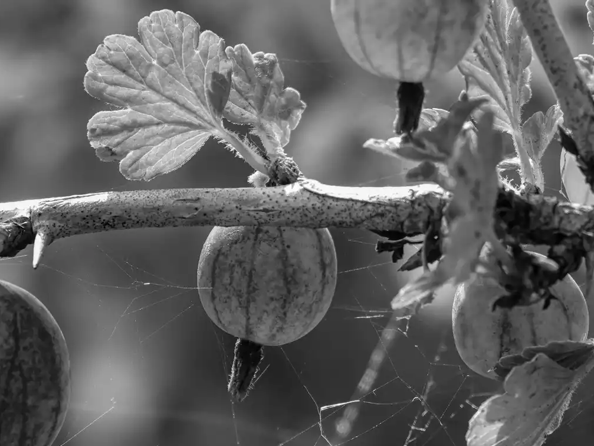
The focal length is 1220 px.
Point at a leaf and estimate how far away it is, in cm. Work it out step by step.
Location: (463, 212)
Edge pixels: (422, 303), (495, 115)
Size in the image = √((495 − 422)² + (303 − 115)²) = 202 px
Actual size ≈ 1.7 cm
Distance from the camera = focal length × actual size ÷ size in the image = 1220 × 1.7 ÷ 202 = 10.3 cm
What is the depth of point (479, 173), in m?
0.100
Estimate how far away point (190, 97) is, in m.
0.139
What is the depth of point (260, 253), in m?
0.149
